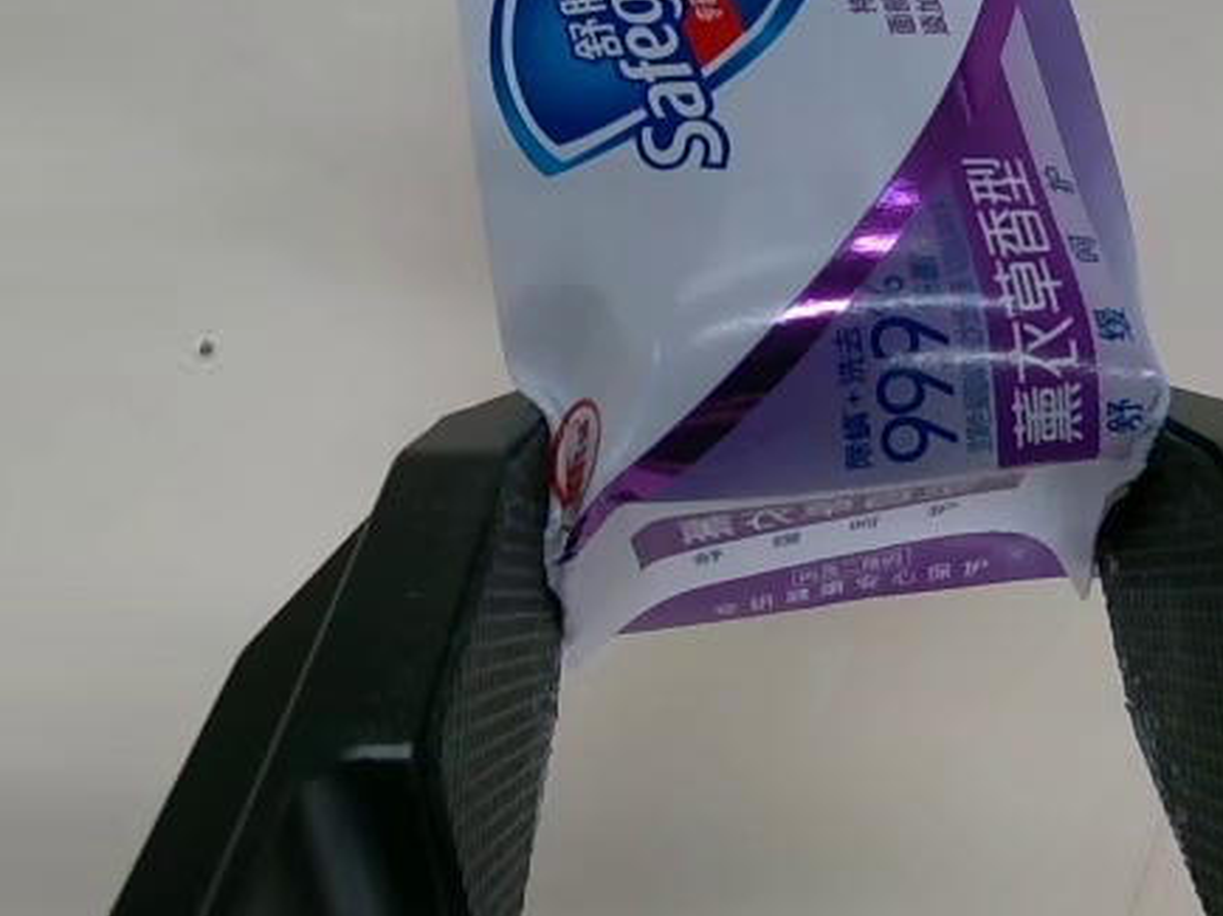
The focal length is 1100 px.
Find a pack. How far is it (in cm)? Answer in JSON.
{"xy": [804, 204], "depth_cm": 8.3}
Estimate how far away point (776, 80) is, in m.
0.090
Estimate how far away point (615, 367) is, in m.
0.080
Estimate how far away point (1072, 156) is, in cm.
8.7
